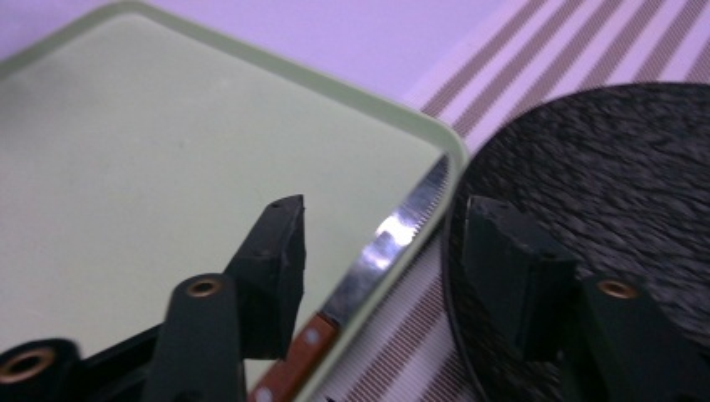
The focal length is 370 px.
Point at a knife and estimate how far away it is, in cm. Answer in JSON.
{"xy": [370, 257], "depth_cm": 16.6}
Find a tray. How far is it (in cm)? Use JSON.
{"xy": [168, 128], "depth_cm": 24.5}
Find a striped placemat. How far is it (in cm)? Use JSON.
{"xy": [551, 49], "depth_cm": 23.8}
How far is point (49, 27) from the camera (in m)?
0.357
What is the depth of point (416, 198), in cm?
18.1
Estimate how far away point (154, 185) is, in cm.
21.8
